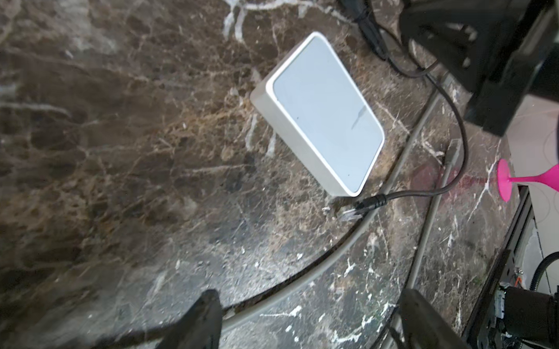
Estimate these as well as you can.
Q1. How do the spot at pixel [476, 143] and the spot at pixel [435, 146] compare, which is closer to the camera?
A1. spot at pixel [435, 146]

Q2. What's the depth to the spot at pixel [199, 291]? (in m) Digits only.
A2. 0.155

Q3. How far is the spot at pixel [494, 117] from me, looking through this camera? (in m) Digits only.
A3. 0.148

